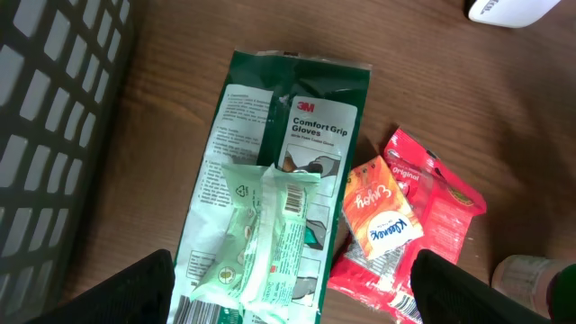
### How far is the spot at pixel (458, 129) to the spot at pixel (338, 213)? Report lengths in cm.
The vector from the spot at pixel (458, 129) to the spot at pixel (338, 213) has a length of 17.6 cm.

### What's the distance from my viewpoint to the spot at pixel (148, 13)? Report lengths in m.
The spot at pixel (148, 13) appears at a camera distance of 0.300 m.

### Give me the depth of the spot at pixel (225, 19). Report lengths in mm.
In camera coordinates, the spot at pixel (225, 19) has a depth of 310 mm.

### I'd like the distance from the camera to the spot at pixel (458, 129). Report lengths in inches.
The spot at pixel (458, 129) appears at a camera distance of 12.7 in.

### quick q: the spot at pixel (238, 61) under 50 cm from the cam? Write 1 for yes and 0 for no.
1

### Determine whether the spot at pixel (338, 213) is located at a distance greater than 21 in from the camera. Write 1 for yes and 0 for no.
0

